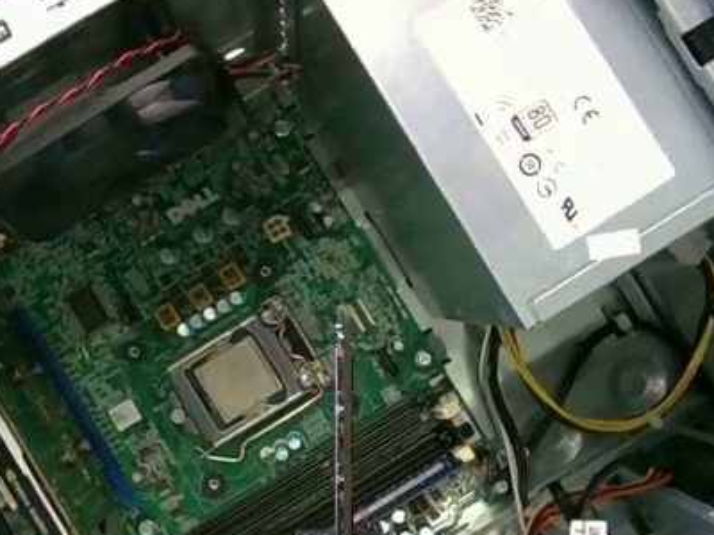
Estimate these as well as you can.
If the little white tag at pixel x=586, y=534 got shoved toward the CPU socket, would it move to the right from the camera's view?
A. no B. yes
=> A
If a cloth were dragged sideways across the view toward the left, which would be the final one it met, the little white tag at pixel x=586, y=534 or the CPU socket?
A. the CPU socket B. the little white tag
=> A
